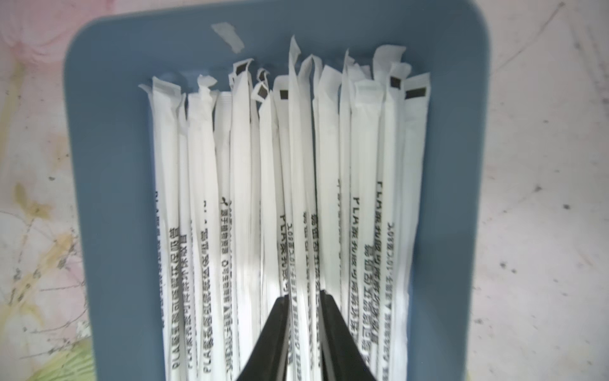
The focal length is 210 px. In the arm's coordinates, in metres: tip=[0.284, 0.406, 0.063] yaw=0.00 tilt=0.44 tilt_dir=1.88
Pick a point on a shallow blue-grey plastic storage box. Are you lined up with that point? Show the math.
Shallow blue-grey plastic storage box: at (168, 44)
Where the gripper would land: (310, 274)
Error right in the picture ~ -0.078 m
Error up in the picture ~ 0.123 m
Picture right, in the arm's axes = (cos(yaw), sin(yaw)) = (cos(0.00), sin(0.00)) = (1.000, 0.000)
Picture up, in the arm's axes = (-sin(yaw), cos(yaw)) = (0.000, 1.000)
Move = error right * picture right + error up * picture up = -0.078 * (1.000, 0.000) + 0.123 * (0.000, 1.000) = (-0.078, 0.123) m
Target = tip + move = (0.284, 0.406) + (-0.078, 0.123) = (0.206, 0.529) m
Length of the move = sqrt((-0.078)**2 + 0.123**2) = 0.146 m
Lined up (within 0.02 m)? 0.146 >= 0.02, so no
